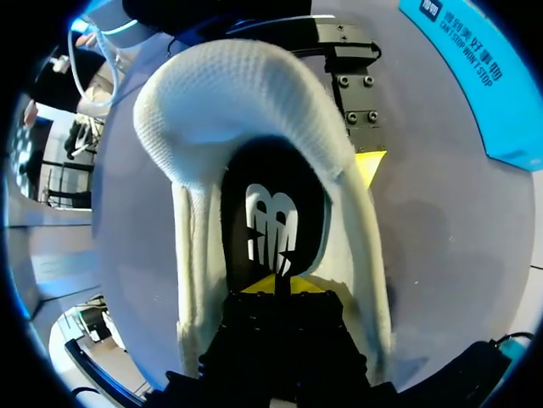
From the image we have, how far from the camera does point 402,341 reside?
115mm

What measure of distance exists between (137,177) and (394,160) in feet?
0.911

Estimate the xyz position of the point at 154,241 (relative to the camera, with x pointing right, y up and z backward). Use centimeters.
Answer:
(-14.1, -3.6, -15.7)

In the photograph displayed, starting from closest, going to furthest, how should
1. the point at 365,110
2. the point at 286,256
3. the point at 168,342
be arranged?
1. the point at 365,110
2. the point at 286,256
3. the point at 168,342

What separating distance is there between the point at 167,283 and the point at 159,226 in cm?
6.3

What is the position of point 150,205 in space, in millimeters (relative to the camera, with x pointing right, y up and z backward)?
(-148, 4, -159)

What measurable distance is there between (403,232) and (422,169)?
5.9 centimetres

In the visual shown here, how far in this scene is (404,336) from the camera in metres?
0.115

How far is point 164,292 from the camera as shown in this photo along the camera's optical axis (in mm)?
154

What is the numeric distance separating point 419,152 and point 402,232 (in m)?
0.074

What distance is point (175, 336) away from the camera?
0.152m

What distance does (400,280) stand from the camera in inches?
4.75

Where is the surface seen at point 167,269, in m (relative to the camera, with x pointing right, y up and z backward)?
(-0.123, -0.064, -0.153)

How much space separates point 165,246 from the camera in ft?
0.505

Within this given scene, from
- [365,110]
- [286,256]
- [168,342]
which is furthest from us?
[168,342]

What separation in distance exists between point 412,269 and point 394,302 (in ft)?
0.109

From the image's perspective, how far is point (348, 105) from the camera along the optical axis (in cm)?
7.5

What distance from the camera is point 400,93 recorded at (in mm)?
124

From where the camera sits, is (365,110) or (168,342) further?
(168,342)

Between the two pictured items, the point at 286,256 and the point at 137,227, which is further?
the point at 137,227

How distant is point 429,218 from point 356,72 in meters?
0.130

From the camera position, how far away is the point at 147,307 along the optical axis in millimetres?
160

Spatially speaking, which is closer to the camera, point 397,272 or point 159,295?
point 397,272
